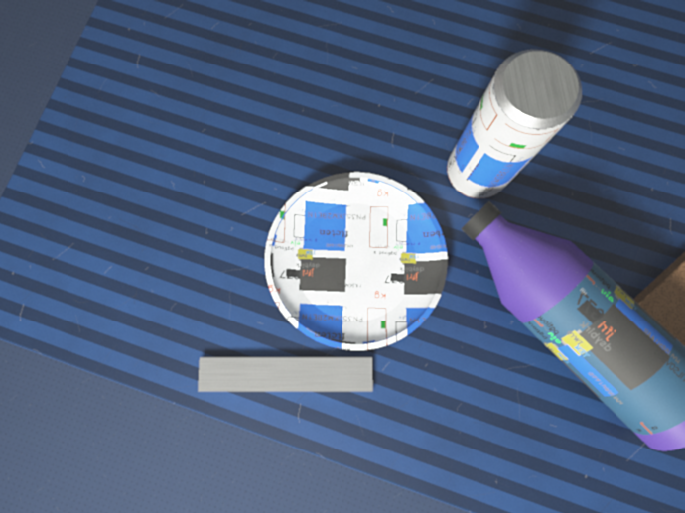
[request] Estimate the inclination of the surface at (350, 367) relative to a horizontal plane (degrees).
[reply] roughly 0°
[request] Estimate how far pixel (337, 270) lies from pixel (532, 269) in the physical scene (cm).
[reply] roughly 15cm
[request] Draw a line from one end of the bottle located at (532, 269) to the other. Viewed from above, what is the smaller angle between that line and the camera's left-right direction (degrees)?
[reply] roughly 46°
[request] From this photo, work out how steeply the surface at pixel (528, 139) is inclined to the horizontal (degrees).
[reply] roughly 90°
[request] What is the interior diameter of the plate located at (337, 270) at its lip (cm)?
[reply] roughly 14cm
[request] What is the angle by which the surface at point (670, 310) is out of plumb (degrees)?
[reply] roughly 90°
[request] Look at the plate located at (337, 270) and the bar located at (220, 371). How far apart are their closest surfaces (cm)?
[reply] roughly 1cm
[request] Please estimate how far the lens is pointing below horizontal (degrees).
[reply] roughly 77°
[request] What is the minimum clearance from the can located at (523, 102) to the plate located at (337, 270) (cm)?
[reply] roughly 3cm
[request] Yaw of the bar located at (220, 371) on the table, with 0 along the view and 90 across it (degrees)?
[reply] roughly 86°
